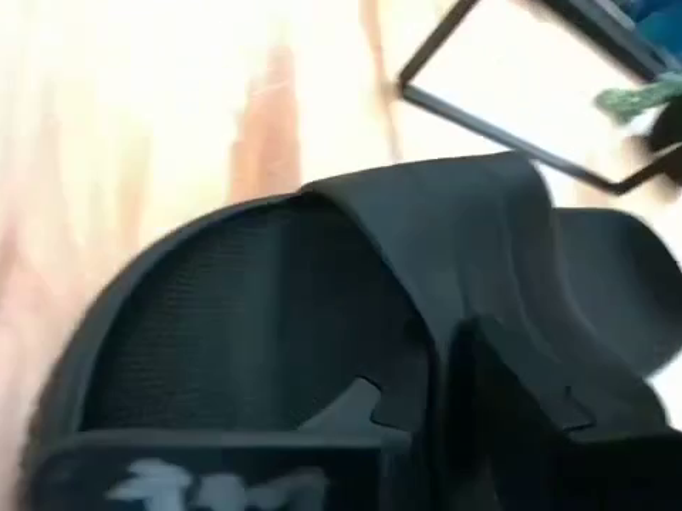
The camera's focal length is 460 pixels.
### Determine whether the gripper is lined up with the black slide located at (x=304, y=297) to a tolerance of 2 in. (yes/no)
yes

